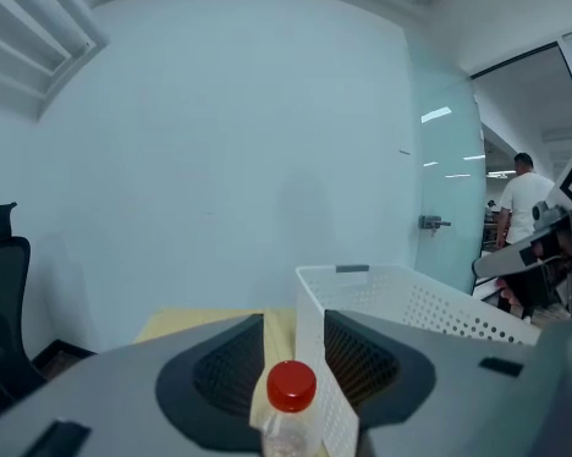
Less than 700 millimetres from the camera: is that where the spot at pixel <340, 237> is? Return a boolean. False
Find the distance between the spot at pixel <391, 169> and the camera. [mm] 917 millimetres
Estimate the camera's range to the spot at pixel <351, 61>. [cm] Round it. 79 centimetres
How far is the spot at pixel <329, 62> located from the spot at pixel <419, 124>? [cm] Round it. 68 centimetres
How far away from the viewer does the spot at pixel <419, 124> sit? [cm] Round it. 91 centimetres
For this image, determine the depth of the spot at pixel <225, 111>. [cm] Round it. 73 centimetres
